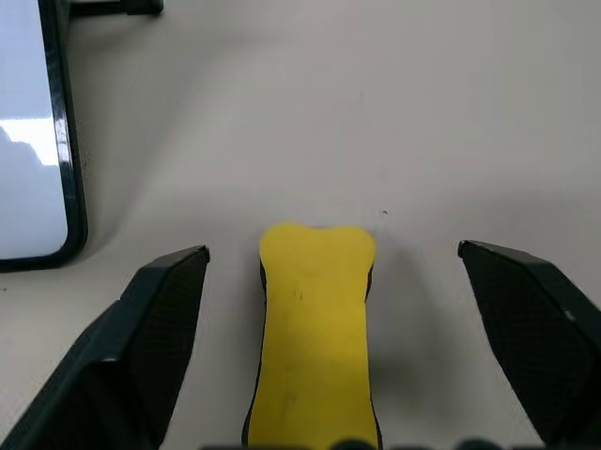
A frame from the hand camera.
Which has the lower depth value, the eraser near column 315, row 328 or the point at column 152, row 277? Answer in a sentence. Out of the eraser near column 315, row 328 and the point at column 152, row 277, closest to the camera is the point at column 152, row 277.
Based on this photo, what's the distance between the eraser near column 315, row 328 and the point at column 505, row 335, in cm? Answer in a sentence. The real-world distance between the eraser near column 315, row 328 and the point at column 505, row 335 is approximately 4.7 centimeters.
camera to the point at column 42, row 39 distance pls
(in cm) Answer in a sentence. Looking through the camera, the point at column 42, row 39 is about 11.9 centimeters away.
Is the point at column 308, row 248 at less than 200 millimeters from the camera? Yep.
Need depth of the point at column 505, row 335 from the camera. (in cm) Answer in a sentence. The range from the camera to the point at column 505, row 335 is 8.2 centimeters.
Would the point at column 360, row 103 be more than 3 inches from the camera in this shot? Yep.
